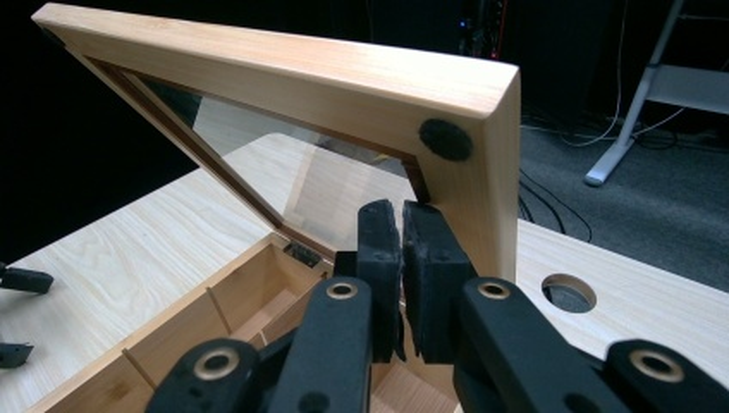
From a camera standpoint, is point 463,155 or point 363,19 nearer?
point 463,155

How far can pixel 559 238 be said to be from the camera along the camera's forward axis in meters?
0.44

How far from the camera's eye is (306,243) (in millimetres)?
339

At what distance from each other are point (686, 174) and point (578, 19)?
816mm

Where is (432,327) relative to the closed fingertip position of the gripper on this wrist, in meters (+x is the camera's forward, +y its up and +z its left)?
(-0.036, -0.018, -0.005)

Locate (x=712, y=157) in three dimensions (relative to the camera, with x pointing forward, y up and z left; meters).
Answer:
(1.673, 0.219, -1.571)

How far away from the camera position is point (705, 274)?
1.16 meters

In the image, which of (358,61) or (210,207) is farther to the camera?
(210,207)

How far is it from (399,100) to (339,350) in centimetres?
4.8

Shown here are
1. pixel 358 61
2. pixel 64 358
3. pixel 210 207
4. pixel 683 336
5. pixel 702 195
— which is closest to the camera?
pixel 358 61

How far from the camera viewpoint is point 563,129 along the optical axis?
1940mm

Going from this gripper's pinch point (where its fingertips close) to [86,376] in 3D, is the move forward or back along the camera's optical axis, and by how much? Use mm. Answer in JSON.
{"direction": "forward", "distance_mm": 141}

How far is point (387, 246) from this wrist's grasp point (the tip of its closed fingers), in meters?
0.03

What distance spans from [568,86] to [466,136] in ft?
6.79

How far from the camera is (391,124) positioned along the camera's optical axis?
0.08 m

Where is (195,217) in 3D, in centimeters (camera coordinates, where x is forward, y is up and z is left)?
(51.1, -1.6, 23.1)

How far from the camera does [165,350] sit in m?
0.29

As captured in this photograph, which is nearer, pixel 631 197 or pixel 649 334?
pixel 649 334

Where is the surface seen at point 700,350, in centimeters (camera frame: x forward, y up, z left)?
(31.6, -12.3, -28.7)

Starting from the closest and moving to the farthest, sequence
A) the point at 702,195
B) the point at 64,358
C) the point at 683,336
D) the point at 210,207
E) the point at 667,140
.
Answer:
the point at 683,336, the point at 64,358, the point at 210,207, the point at 702,195, the point at 667,140

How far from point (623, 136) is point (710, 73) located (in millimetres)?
362

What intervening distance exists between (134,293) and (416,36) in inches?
63.73

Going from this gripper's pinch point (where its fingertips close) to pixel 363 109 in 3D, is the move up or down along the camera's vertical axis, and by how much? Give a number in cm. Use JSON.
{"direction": "up", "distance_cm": 2.8}

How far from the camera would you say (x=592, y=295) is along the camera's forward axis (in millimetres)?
373

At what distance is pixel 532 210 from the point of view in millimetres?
1473

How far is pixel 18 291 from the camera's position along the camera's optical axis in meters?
0.43

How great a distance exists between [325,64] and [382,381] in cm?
28.3
